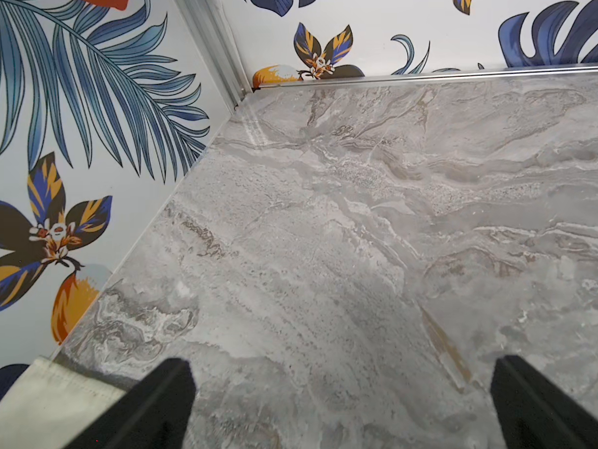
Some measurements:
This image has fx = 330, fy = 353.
Find the depth of the surface at 515,370. Roughly is fine. The distance from the camera to the surface at 515,370 is 0.08m.
Find the depth of the surface at 39,343. Roughly is fine. The distance from the camera to the surface at 39,343 is 0.34m.
Find the depth of the surface at 568,384. Roughly is fine. The distance from the camera to the surface at 568,384 is 0.17m.
Find the depth of the surface at 524,209. Roughly is fine. The distance from the camera to the surface at 524,209 is 0.24m.
Find the depth of the surface at 136,304. Roughly is fine. The distance from the camera to the surface at 136,304 is 0.30m.
